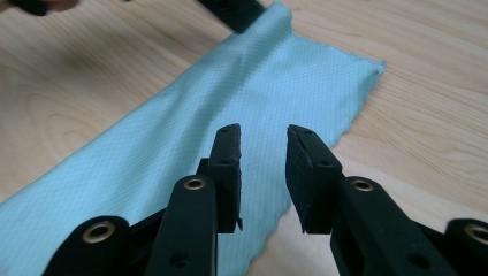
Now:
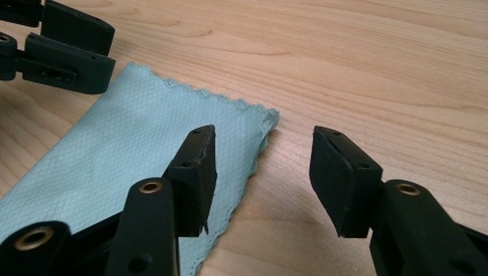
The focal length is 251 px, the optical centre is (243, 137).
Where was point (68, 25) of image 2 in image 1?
out of view
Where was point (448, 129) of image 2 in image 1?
[475, 104]
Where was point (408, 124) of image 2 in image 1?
[447, 96]
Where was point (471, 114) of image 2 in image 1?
out of view
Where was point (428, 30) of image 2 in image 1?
[465, 43]
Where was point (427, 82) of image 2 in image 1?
[462, 74]
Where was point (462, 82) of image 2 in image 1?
out of view
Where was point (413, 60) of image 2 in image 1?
[453, 59]
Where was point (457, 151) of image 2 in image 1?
[480, 117]
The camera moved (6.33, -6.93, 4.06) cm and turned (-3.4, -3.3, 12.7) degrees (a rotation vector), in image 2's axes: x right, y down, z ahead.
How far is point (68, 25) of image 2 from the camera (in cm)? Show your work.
Match in image 1: out of view, so can't triangulate
Depth by eye ≈ 16.2 cm
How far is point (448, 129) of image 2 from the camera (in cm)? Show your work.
Match in image 1: (475, 104)
Lens distortion: small
Without the rotation = (475, 104) rotated by (3.4, 3.3, -12.7) degrees = (491, 31)
Parallax in y = 31 − 129 = -98 px
Pixels from centre = 31 − 137 = -106 px
Depth = (focal length × move down − pixels from centre × move ahead) / parallax = (251 × (-6.93) − (-106) × 4.06) / (-98) = (-1739.43 − (-430.36)) / (-98) = -1309.07 / (-98) = 13.4 cm
